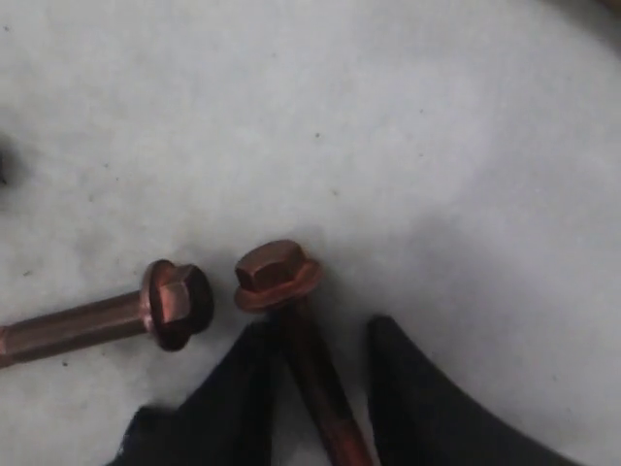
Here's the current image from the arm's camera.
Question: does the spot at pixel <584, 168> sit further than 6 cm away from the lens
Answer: Yes

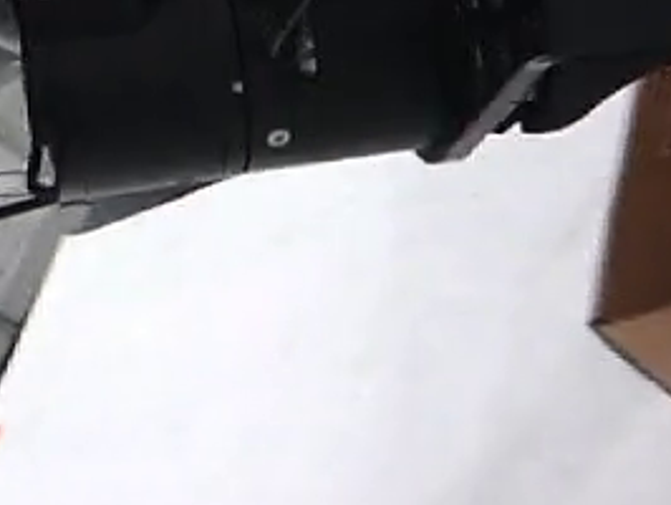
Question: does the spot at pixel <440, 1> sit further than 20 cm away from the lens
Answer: Yes

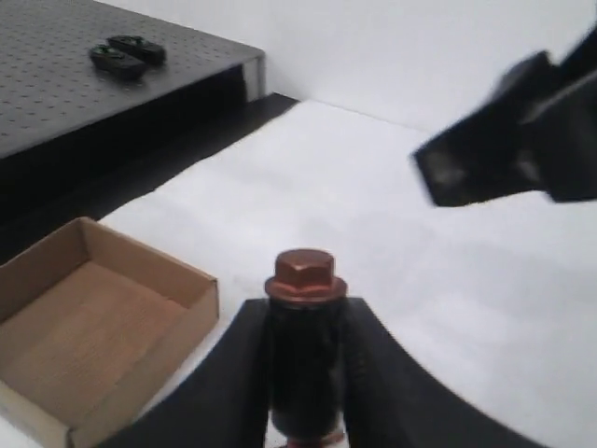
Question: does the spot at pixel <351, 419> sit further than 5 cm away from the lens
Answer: Yes

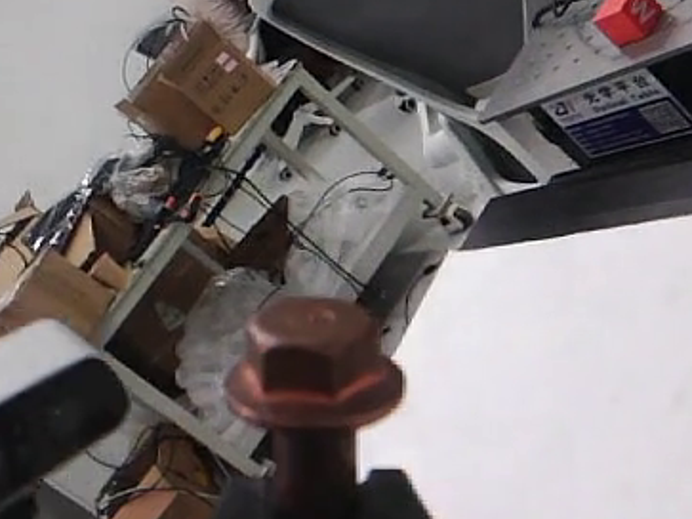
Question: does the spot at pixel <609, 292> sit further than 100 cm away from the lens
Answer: No

